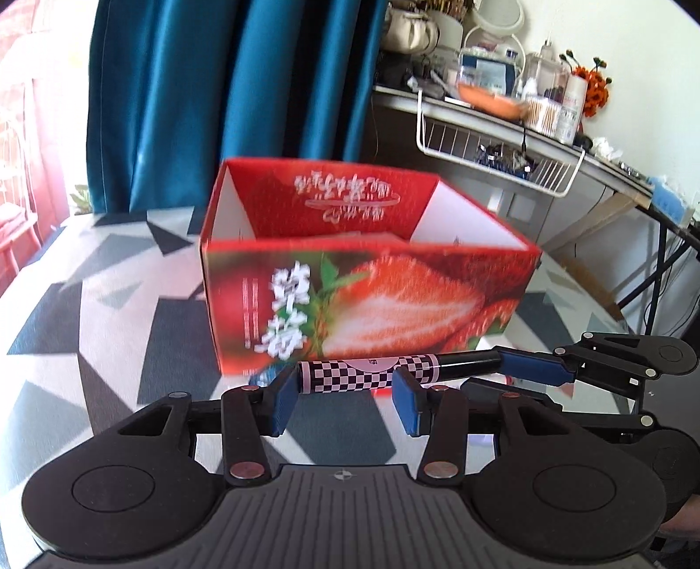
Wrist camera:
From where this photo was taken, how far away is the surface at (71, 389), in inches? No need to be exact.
8 in
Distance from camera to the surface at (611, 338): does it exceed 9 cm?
yes
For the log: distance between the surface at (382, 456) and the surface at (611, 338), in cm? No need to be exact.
19 cm
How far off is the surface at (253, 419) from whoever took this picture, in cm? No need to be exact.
8 cm
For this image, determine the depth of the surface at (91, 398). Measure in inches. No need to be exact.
8 in
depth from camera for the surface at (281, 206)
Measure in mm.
421 mm
